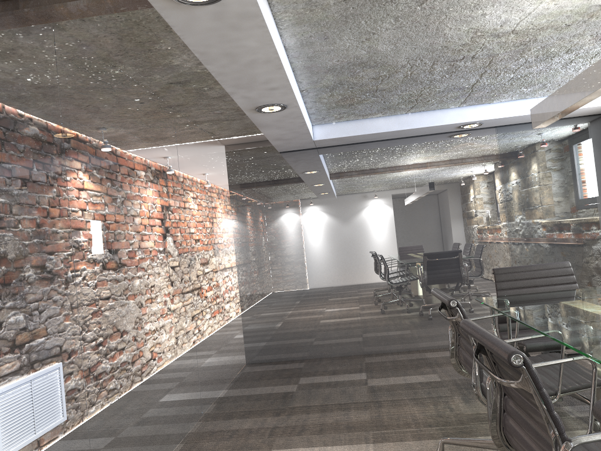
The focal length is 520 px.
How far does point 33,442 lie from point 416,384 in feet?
8.98

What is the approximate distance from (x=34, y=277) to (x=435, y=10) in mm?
2088

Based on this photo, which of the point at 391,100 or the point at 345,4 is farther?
the point at 391,100

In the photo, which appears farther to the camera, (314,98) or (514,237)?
(514,237)

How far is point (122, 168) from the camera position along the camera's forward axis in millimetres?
2722

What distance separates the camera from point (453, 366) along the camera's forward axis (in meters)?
2.53

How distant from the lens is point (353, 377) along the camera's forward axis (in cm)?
417

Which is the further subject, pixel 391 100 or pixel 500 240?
pixel 500 240

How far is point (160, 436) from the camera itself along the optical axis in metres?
2.84

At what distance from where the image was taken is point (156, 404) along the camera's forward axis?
112 inches

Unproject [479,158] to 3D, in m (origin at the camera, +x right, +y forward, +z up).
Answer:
(1.68, 4.89, 0.63)

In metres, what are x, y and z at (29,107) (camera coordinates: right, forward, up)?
(-1.02, 1.95, 0.44)

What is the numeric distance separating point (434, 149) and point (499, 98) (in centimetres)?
78

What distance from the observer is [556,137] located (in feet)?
15.7

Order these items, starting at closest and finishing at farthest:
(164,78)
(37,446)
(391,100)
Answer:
(37,446) < (164,78) < (391,100)

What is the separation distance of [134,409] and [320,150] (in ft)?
10.3

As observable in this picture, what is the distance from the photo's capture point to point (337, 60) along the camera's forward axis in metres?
3.03

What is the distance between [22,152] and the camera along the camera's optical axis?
1.88m

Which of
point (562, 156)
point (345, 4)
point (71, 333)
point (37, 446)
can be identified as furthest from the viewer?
point (562, 156)

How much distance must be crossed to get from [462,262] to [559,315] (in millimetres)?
2728

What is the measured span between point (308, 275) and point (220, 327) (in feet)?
3.61

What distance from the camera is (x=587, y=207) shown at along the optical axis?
15.6ft

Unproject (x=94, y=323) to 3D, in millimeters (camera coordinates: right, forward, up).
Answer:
(-897, 2263, -427)
